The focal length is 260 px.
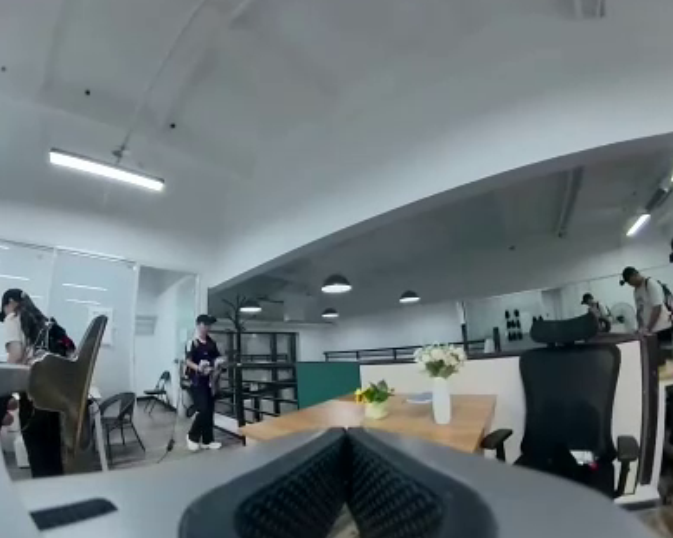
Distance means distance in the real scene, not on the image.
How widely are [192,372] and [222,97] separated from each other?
3.028 metres

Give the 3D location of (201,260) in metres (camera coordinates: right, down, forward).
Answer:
(-2.108, -0.168, 3.864)

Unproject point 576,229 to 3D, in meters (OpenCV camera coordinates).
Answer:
(5.336, -1.047, 4.586)

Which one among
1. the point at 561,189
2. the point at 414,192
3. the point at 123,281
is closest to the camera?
the point at 414,192

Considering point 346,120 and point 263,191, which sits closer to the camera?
point 346,120

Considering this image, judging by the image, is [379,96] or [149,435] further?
[149,435]

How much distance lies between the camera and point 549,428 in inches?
35.84

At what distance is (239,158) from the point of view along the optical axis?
3442 millimetres

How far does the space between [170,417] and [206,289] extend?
2.399m

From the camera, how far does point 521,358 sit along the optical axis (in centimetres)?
117.3

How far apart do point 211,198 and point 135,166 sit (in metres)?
1.277

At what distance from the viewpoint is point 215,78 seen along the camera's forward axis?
2326 millimetres

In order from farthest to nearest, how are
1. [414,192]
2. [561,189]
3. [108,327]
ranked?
[561,189]
[108,327]
[414,192]

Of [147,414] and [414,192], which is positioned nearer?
[414,192]

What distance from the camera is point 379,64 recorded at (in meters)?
2.312

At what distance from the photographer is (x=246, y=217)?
11.496ft

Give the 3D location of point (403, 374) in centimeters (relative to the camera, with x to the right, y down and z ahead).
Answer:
(45.4, 70.4, 162.4)

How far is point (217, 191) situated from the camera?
3961 mm

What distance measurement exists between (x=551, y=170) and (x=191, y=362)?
11.882 feet

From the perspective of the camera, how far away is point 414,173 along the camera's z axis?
1.967m

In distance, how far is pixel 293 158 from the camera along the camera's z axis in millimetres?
3032

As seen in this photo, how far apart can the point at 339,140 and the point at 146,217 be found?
117.48 inches

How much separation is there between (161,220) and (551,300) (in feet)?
25.826
